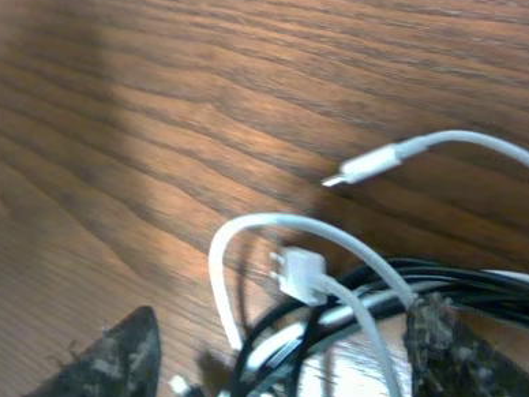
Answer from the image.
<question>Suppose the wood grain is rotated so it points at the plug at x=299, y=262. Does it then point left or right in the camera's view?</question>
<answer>Right</answer>
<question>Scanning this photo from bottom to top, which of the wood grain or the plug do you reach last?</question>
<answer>The wood grain</answer>
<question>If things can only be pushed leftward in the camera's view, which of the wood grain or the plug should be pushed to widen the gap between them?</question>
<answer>The wood grain</answer>
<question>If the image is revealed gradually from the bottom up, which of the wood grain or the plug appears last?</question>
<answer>The wood grain</answer>
